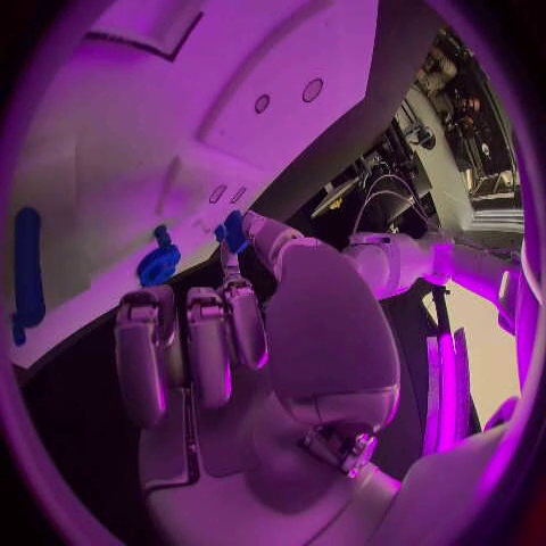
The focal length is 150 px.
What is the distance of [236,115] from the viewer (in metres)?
0.084

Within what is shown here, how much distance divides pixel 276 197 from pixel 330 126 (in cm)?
16.2

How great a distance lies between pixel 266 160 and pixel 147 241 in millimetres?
152

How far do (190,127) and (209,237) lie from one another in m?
0.183

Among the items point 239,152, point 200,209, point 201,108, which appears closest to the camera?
point 201,108

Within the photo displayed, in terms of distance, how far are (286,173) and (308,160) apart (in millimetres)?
53

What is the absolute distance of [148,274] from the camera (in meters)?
0.161

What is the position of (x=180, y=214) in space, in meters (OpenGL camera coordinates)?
(-0.089, 0.047, -0.135)

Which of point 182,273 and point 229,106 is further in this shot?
point 182,273

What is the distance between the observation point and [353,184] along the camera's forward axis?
3.937ft

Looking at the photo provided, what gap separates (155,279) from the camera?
171 millimetres

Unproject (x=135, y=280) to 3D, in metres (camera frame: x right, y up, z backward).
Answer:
(-0.184, -0.009, -0.165)

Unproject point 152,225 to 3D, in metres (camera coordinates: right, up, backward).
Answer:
(-0.112, 0.036, -0.121)

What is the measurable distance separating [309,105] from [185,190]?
0.134 m

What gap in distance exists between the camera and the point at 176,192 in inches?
4.31

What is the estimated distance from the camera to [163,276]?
0.181 metres

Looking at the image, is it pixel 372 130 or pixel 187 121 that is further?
pixel 372 130

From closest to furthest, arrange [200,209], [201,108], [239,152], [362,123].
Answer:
[201,108]
[239,152]
[200,209]
[362,123]

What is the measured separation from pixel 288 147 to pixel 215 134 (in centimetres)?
10.8

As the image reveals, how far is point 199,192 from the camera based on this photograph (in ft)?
0.431

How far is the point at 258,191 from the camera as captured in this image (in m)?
0.228

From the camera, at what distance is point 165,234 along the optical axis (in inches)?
5.26

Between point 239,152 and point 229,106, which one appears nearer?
point 229,106
